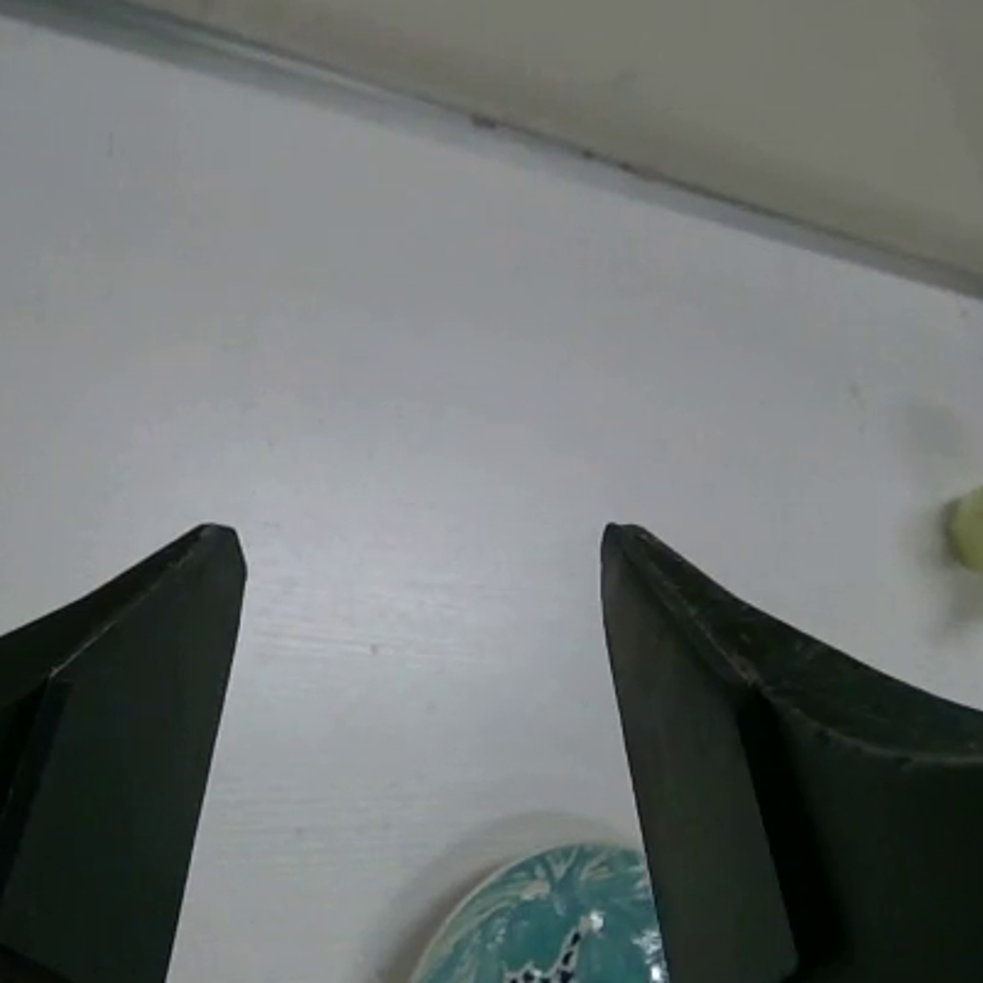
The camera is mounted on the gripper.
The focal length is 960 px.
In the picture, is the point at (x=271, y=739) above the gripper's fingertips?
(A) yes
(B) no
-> B
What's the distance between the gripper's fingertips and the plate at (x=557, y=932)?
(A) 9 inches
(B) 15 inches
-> B
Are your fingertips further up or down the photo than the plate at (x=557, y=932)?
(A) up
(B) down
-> A
